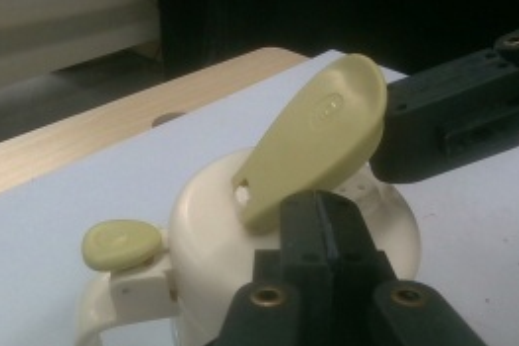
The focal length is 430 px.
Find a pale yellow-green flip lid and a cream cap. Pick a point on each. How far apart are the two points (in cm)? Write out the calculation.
Pale yellow-green flip lid: pixel (318, 133), depth ≈ 10.3 cm
Cream cap: pixel (220, 232), depth ≈ 10.8 cm
Offset across the image ≈ 3.4 cm
Depth offset = 10.8 - 10.3 = 0.5 cm
Total distance = √(offset across the image² + depth offset²) = √(3.4² + 0.5²) = 3.4 cm
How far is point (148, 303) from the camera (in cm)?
12.2
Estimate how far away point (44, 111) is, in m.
1.599
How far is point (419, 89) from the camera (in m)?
0.114
